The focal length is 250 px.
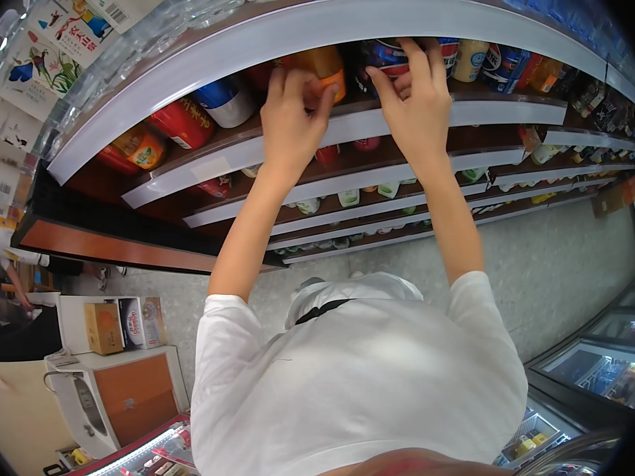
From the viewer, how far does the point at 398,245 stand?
140.0 centimetres

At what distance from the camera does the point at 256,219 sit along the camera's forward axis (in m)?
0.286

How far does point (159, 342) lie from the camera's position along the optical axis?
137.9cm

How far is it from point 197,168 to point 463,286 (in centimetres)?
43.3

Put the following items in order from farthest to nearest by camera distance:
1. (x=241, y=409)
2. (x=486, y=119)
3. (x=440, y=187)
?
(x=486, y=119), (x=440, y=187), (x=241, y=409)

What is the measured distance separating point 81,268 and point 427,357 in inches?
95.53

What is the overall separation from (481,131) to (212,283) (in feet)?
2.057

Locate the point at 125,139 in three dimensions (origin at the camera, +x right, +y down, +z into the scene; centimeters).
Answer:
(-27.8, -14.5, 25.4)

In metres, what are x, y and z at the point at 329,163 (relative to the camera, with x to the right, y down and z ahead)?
(0.026, -0.156, 0.501)

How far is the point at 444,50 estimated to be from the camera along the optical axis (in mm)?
201

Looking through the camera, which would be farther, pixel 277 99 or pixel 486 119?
pixel 486 119

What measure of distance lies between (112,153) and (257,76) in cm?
26.5

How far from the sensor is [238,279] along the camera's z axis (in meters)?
0.316

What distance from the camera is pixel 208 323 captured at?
29.1 cm

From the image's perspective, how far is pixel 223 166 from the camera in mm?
335

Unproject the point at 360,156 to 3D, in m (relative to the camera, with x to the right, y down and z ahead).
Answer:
(0.089, -0.168, 0.484)

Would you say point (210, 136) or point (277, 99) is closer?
point (277, 99)

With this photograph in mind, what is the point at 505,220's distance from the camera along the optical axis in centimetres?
114.8

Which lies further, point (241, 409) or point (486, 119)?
point (486, 119)

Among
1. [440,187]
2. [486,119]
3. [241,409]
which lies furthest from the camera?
[486,119]

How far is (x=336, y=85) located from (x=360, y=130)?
3.13 inches

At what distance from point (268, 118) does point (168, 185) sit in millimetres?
230

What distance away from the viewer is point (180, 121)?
0.262m
